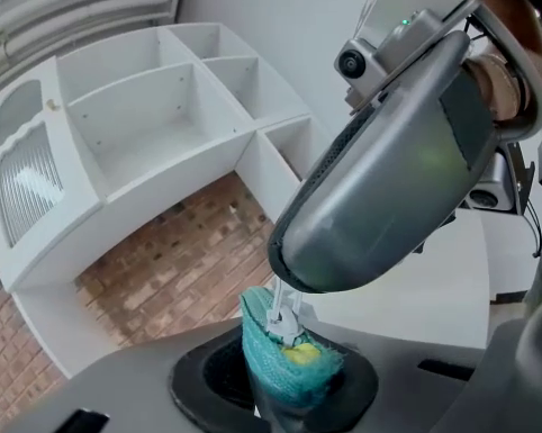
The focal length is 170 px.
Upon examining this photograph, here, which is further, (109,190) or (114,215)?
(109,190)

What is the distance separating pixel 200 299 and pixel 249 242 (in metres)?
0.30

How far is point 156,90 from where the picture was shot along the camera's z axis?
0.42 meters

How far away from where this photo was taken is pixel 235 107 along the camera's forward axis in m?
0.45

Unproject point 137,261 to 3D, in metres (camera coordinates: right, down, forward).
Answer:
(-0.456, 0.147, 0.479)

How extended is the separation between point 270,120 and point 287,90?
0.24 metres

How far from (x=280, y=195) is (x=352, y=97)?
432 millimetres

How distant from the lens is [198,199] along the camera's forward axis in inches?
25.28

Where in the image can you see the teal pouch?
[274, 368]

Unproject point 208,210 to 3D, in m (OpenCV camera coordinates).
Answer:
(-0.246, -0.024, 0.650)

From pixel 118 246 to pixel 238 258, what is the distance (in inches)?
17.63

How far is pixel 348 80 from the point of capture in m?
0.11

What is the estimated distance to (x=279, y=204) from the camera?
57.8 centimetres

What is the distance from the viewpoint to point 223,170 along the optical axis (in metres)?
0.58

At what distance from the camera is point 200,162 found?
0.41m

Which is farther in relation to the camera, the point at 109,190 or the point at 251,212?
the point at 251,212

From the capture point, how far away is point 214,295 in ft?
1.89

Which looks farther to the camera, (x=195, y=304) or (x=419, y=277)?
(x=195, y=304)
